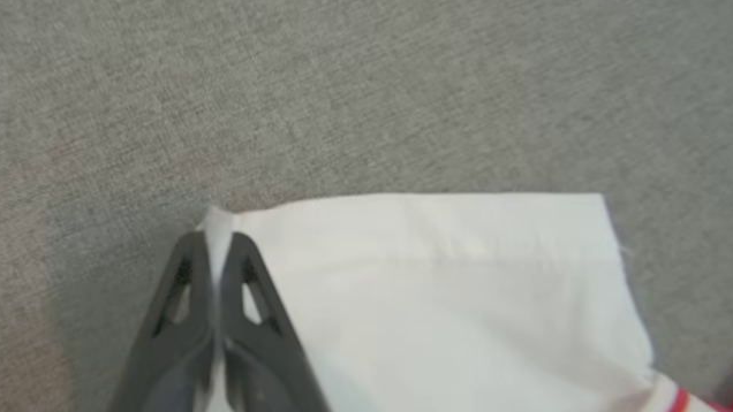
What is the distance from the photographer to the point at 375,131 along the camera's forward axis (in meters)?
0.15

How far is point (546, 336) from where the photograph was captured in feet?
0.55

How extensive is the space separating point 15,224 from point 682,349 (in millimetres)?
188

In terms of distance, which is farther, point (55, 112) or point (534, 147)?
point (534, 147)

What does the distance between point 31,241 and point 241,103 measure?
0.06 meters

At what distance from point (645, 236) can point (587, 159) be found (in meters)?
0.03

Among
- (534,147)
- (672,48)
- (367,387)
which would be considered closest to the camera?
(367,387)

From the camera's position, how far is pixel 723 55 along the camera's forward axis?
0.761ft

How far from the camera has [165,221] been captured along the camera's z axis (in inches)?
4.84

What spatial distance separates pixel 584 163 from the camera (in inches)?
7.34

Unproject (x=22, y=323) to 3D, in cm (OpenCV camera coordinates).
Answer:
(-7.0, 2.5, 10.4)

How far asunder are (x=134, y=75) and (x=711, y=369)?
7.42 inches

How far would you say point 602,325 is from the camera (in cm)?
17.4

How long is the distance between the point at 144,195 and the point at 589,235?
0.13 metres

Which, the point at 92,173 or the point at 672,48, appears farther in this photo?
the point at 672,48

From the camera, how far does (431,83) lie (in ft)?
0.55

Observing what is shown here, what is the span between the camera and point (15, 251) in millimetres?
106

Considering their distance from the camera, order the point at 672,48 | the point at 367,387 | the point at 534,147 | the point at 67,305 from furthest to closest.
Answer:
the point at 672,48 → the point at 534,147 → the point at 367,387 → the point at 67,305

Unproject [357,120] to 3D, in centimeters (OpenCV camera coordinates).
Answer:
(-0.3, -2.3, 15.3)

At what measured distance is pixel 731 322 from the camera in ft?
0.67

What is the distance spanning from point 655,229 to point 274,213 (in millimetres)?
122

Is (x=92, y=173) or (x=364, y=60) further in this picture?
(x=364, y=60)

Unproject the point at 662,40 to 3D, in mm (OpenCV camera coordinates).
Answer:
(98, -56, 218)
